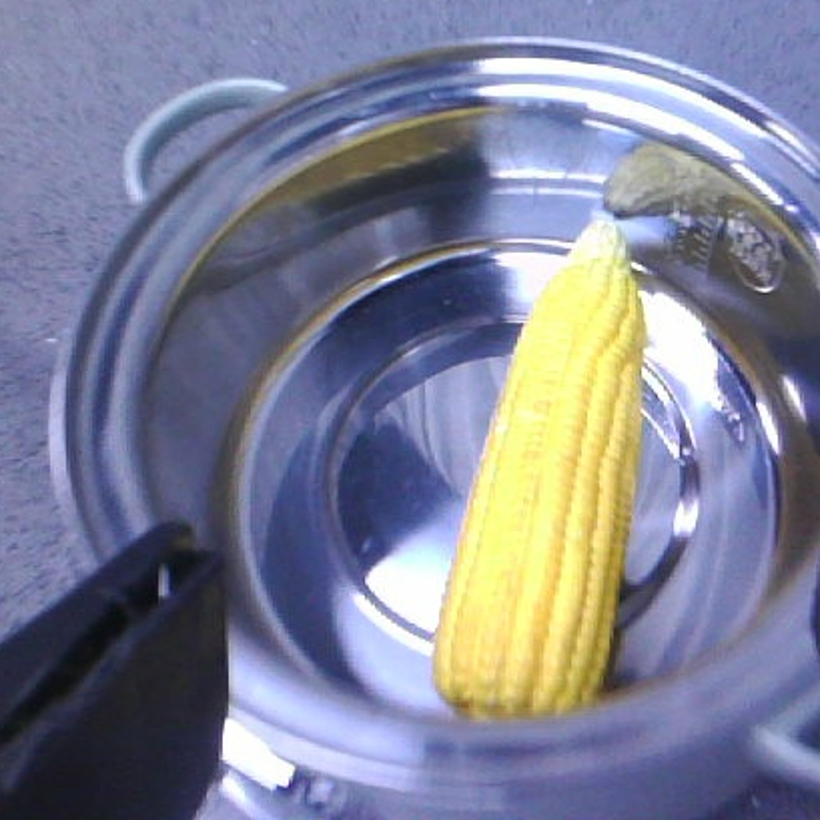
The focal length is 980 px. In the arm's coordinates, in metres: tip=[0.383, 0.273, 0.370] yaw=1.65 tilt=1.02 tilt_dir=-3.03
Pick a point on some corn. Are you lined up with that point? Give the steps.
Corn: at (530, 600)
Spot straight below the gripper: (552, 807)
Error right in the image ≈ -0.003 m
Error up in the image ≈ 0.047 m
Image right, in the arm's axes = (cos(yaw), sin(yaw)) = (cos(1.65), sin(1.65)) = (-0.079, 0.997)
Image up, in the arm's axes = (-sin(yaw), cos(yaw)) = (-0.997, -0.079)
Move = error right × image right + error up × image up = -0.003 × (-0.079, 0.997) + 0.047 × (-0.997, -0.079) = (-0.047, -0.007) m
Goal = tip + move = (0.383, 0.273) + (-0.047, -0.007) = (0.336, 0.266) m
Distance to move = √((-0.047)² + (-0.007)²) = 0.048 m
Lined up (within 0.02 m)? 0.048 ≥ 0.02, so no
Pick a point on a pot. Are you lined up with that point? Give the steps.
Pot: at (285, 363)
Spot straight below the gripper: (552, 807)
Error right in the image ≈ -0.091 m
Error up in the image ≈ 0.160 m
Image right, in the arm's axes = (cos(yaw), sin(yaw)) = (cos(1.65), sin(1.65)) = (-0.079, 0.997)
Image up, in the arm's axes = (-sin(yaw), cos(yaw)) = (-0.997, -0.079)
Move = error right × image right + error up × image up = -0.091 × (-0.079, 0.997) + 0.160 × (-0.997, -0.079) = (-0.152, -0.103) m
Goal = tip + move = (0.383, 0.273) + (-0.152, -0.103) = (0.231, 0.170) m
Distance to move = √((-0.152)² + (-0.103)²) = 0.184 m
Lined up (within 0.02 m)? 0.184 ≥ 0.02, so no
